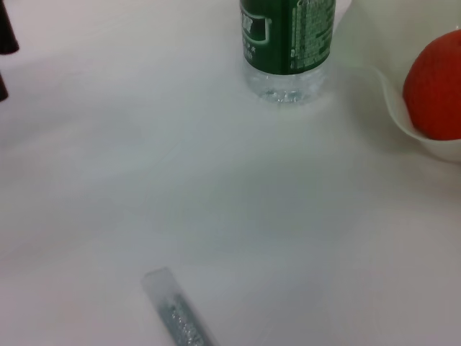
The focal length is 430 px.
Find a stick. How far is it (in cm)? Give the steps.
Pixel: (178, 316)
Opposite edges: (162, 320), (190, 304)
Span in the image = √((190 - 162)² + (320 - 304)²) = 32 px
Actual span ≈ 1.5 cm
Distance = focal length · actual span / span in the image = 430 · 1.5 / 32 = 20.2 cm
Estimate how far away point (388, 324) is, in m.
0.200
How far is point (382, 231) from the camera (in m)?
0.232
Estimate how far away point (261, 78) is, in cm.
28.9
